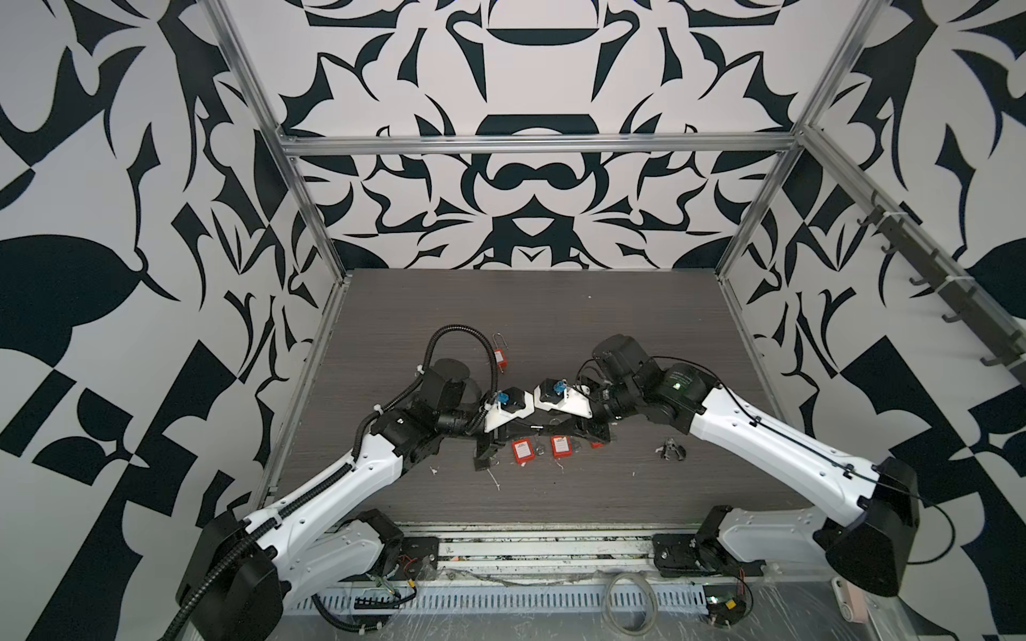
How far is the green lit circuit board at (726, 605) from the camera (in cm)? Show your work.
Real span ~ 6.9 cm
Opposite edges: (705, 605), (746, 605)
Span in the image = 746 - 705 = 41 px
Focal length ~ 410 px
Distance = focal length * real span / span in the image = 410 * 6.9 / 41 = 69.0 cm
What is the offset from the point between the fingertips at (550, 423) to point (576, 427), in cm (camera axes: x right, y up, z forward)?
3.5, 1.6, -8.3
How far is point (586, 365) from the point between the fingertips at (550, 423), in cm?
15.2
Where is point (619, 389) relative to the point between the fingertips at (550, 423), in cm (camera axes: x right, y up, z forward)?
9.6, 8.0, -10.7
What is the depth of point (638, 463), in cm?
87.2
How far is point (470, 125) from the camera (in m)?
0.949
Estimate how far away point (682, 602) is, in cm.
71.3
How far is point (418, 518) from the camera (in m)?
0.807
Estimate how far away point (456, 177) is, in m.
1.044
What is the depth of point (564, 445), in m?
0.877
